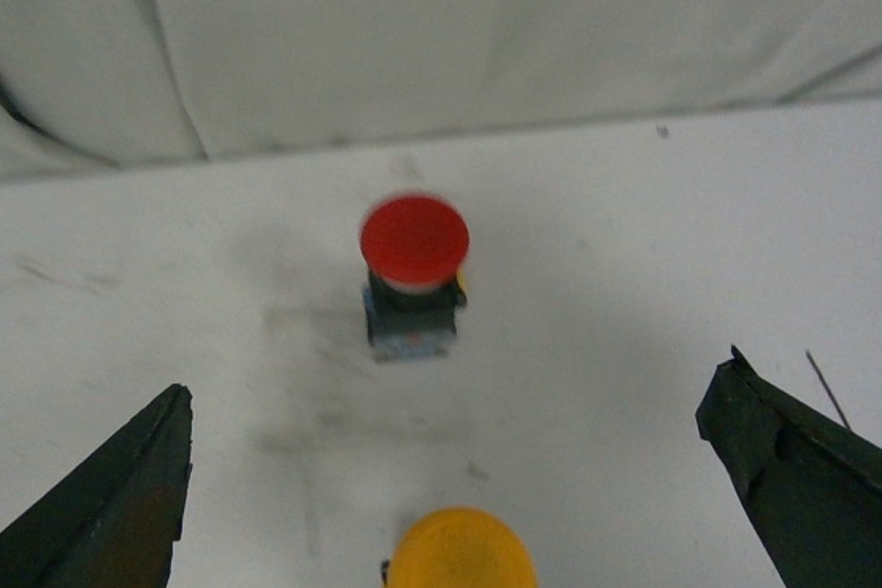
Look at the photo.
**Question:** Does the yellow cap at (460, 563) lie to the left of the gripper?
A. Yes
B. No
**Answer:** B

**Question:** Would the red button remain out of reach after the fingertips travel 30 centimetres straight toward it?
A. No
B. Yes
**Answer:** A

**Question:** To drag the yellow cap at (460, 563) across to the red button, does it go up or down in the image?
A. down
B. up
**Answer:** B

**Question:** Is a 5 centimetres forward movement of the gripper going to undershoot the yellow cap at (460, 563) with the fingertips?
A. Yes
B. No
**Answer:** B

